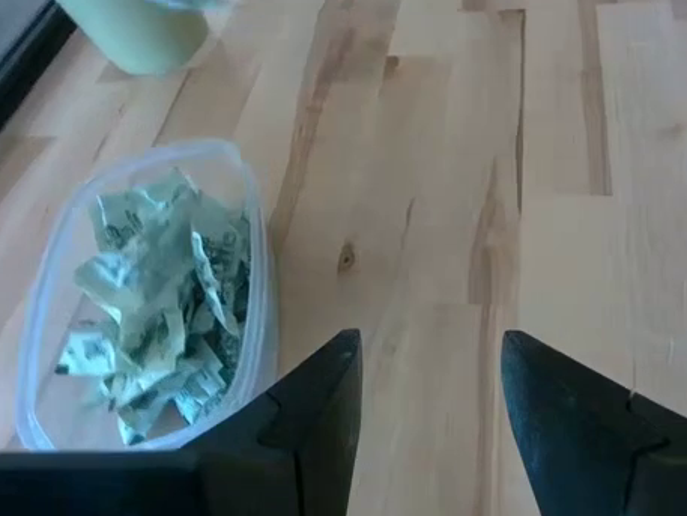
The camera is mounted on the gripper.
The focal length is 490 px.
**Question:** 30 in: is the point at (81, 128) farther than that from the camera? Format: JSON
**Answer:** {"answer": false}

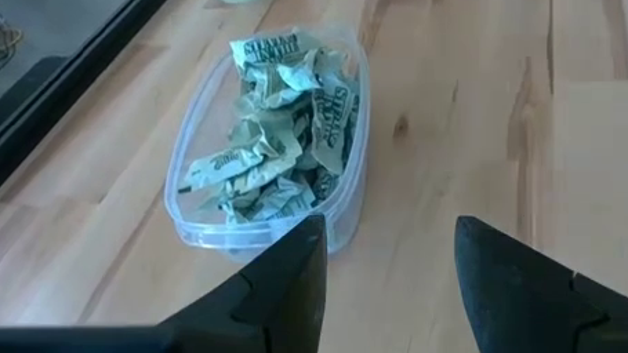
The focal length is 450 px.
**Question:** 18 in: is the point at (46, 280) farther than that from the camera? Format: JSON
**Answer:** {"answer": false}

